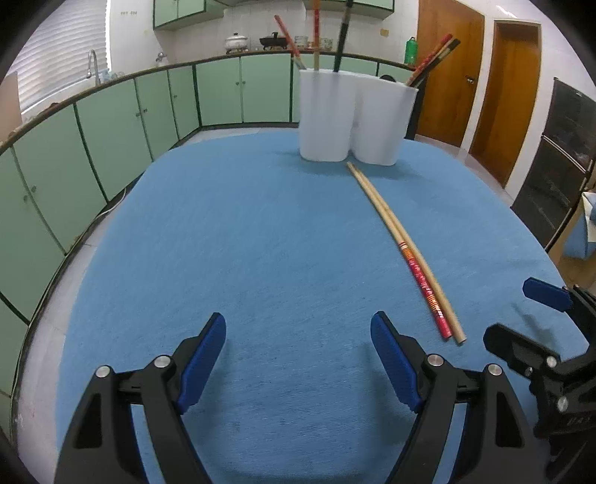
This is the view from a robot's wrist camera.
Prompt: Which one is more in the foreground, the spot at pixel (281, 264) or the spot at pixel (303, 323)?
Response: The spot at pixel (303, 323)

Prompt: What's the distance from my viewpoint to the spot at pixel (205, 392)? No need to be exact. Don't use digits.
Response: Ten centimetres

Prompt: Say whether the spot at pixel (392, 298) sits closer to the lens than the spot at pixel (447, 155) does. Return a boolean.
Response: True

Prompt: farther from camera: the spot at pixel (399, 197) than the spot at pixel (102, 286)? Return a boolean.
Response: True

Prompt: Give me the direct distance from the spot at pixel (303, 323) to the spot at pixel (392, 298). No need to be exact. Don't use digits.
Response: Six centimetres

